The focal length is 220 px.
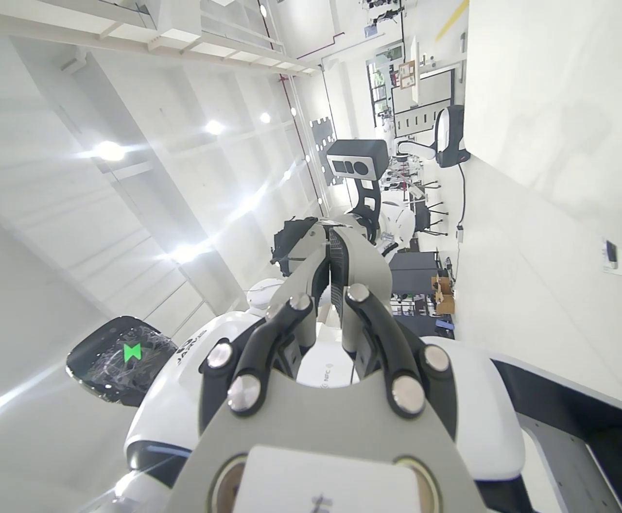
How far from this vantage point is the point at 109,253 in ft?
12.268

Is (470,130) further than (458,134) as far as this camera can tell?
No

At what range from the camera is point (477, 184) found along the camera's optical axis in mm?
2452

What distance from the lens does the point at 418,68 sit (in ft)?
6.979

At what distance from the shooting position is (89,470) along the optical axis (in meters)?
3.150

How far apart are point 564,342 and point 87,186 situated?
5948 millimetres

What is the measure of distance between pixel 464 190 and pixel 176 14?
546.3 centimetres

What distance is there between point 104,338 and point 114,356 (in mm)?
58

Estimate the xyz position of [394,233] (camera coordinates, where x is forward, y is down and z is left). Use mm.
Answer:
(338, -9, -101)

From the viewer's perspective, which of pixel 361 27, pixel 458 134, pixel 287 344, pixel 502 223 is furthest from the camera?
pixel 361 27

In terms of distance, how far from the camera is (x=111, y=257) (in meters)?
3.759

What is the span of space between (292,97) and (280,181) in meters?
2.829

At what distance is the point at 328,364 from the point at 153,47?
20.643 feet

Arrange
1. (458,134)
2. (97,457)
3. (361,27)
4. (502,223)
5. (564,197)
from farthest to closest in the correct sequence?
1. (361,27)
2. (97,457)
3. (458,134)
4. (502,223)
5. (564,197)

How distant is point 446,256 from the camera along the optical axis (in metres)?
4.328

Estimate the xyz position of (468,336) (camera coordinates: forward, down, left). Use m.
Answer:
(3.239, 1.454, -2.083)

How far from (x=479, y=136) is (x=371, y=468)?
57.2 cm

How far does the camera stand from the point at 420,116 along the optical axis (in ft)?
10.104

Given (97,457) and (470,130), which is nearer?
(470,130)

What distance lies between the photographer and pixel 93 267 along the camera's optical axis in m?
3.580

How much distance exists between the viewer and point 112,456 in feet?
11.057

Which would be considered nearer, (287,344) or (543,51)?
(287,344)

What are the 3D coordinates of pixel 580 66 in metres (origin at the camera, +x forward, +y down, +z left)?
(0.195, -0.157, -0.228)
